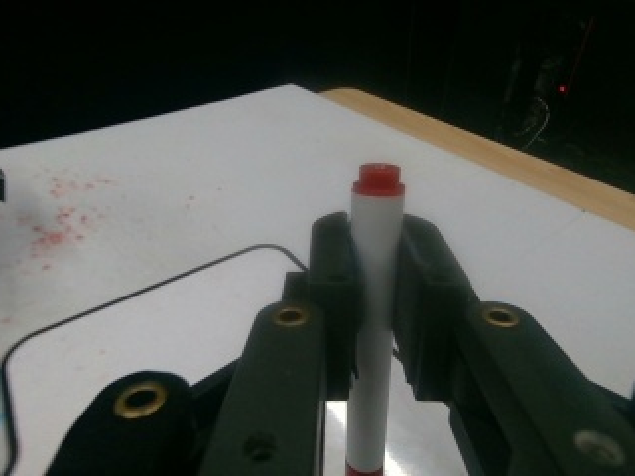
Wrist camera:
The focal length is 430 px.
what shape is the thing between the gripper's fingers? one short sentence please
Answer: it's a long, thin cylinder.
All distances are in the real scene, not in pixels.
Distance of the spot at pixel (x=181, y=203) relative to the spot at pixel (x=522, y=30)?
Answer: About 150.1 cm, straight-line.
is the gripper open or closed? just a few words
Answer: closed around an object
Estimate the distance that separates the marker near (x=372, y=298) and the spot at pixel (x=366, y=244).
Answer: ~1.2 cm
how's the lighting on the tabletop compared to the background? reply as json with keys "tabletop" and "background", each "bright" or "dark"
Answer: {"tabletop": "bright", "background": "dark"}
